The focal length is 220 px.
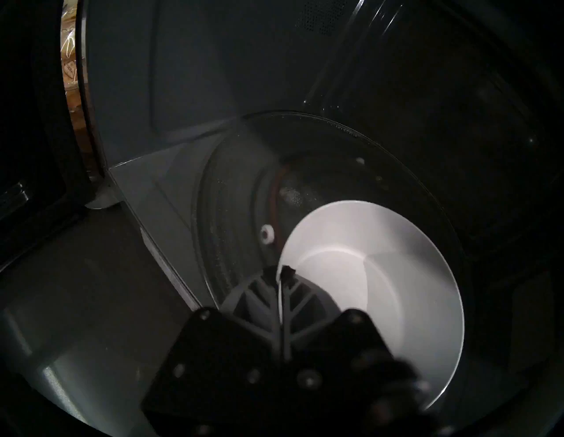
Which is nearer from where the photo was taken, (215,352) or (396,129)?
(215,352)

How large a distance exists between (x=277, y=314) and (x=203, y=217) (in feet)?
0.307

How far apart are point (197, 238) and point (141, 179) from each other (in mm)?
72

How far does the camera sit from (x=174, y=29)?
0.114 meters

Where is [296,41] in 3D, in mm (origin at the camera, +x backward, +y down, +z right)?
(-201, -177, 18)

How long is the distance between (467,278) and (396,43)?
32.4cm

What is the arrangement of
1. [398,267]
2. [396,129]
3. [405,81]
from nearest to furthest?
[398,267] < [405,81] < [396,129]

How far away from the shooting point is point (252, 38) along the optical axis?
16.3 cm

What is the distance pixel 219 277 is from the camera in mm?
135

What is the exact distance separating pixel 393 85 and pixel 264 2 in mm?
227

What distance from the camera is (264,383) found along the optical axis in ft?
0.161

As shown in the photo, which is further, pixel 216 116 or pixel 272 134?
pixel 272 134

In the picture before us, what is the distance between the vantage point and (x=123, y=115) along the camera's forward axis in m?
0.135

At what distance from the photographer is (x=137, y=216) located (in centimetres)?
14.7

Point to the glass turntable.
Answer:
(238, 198)

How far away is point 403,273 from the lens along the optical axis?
0.156 metres

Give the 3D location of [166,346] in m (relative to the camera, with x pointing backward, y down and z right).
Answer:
(-0.144, 0.099, -0.083)

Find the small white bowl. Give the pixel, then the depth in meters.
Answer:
(381, 274), 0.166 meters

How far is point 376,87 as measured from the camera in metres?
0.296
